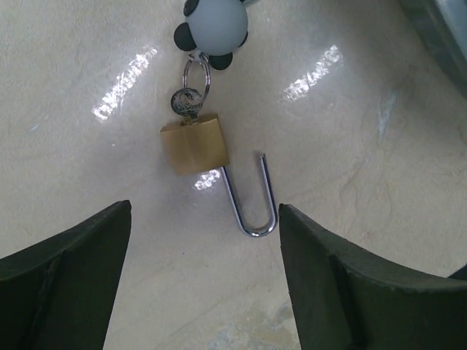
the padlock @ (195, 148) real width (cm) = 3.0
